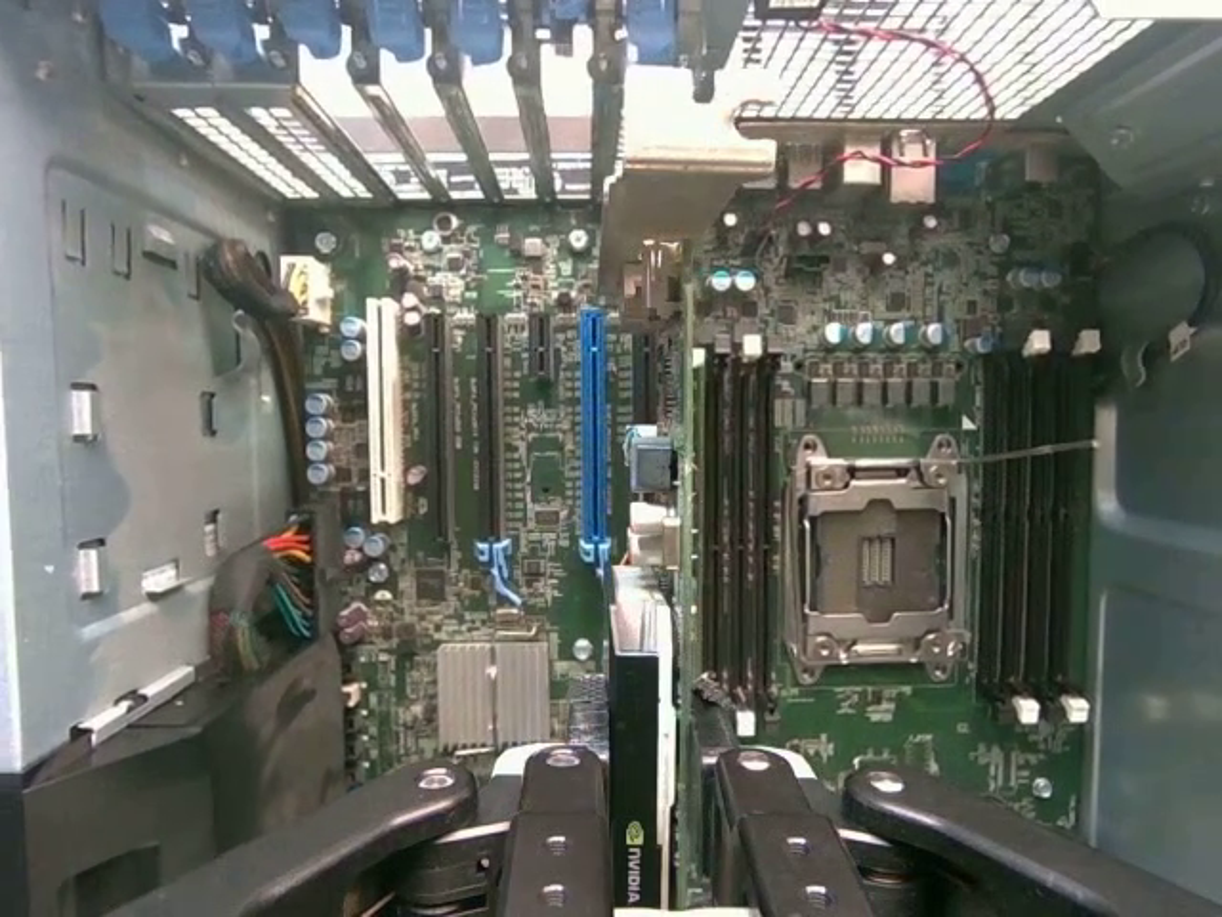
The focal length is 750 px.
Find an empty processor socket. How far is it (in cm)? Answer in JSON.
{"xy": [877, 554], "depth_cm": 30.8}
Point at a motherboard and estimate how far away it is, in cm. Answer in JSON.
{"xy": [537, 476], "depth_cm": 30.4}
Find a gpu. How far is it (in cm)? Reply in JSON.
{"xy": [638, 763], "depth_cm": 12.0}
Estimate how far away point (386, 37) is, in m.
0.178
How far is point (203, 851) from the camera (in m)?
0.190
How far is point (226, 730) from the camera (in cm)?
20.1
